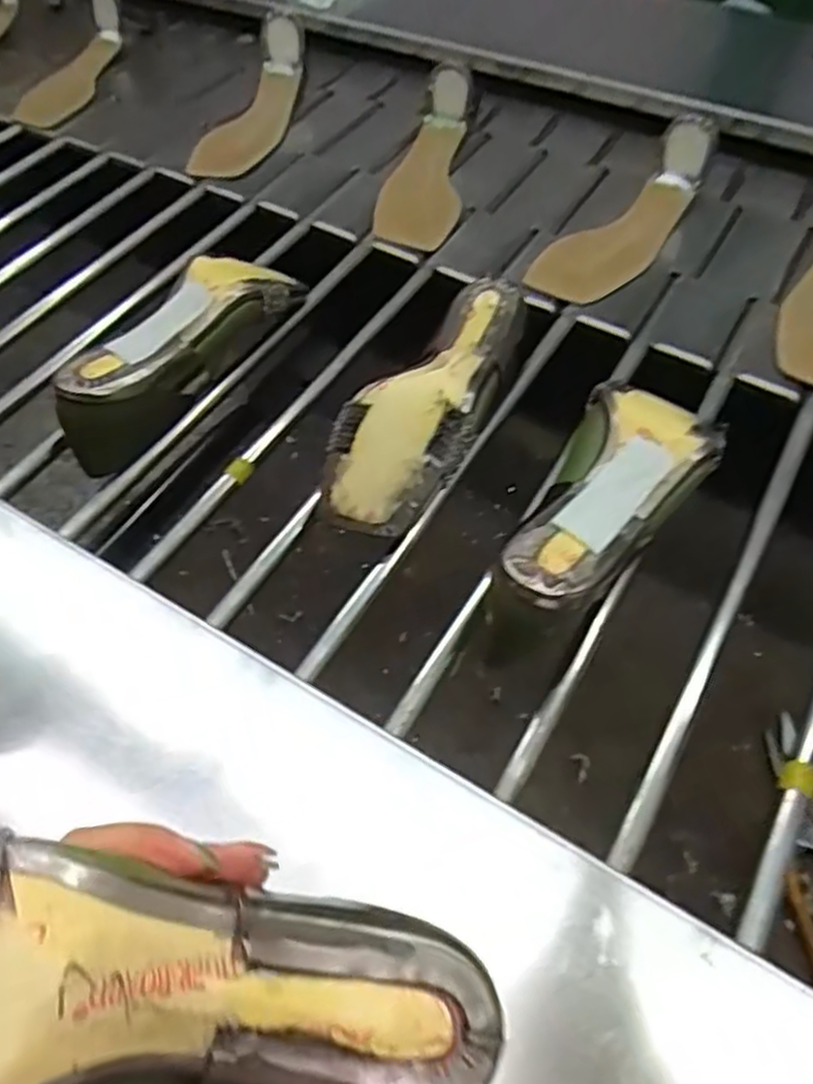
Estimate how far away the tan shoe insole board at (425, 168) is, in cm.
72.9
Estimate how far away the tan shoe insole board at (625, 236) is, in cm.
66.9
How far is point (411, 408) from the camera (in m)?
0.491
